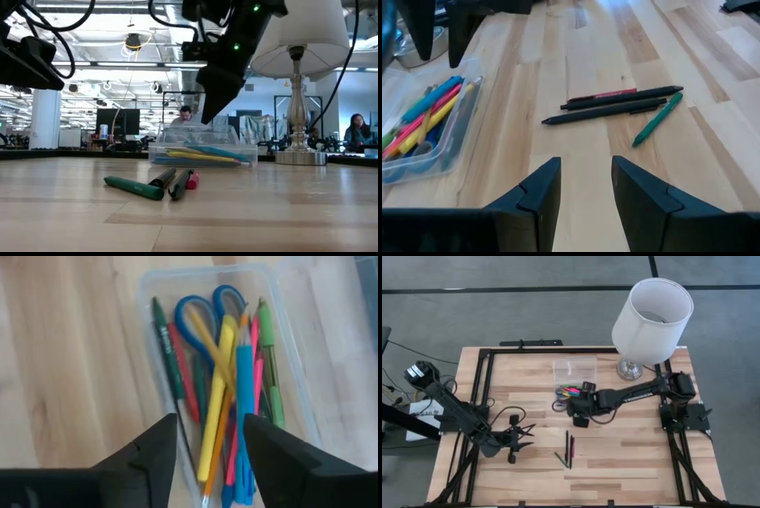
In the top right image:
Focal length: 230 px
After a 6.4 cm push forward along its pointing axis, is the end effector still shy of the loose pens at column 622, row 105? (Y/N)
Y

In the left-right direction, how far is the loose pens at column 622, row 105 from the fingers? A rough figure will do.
5 cm to the right

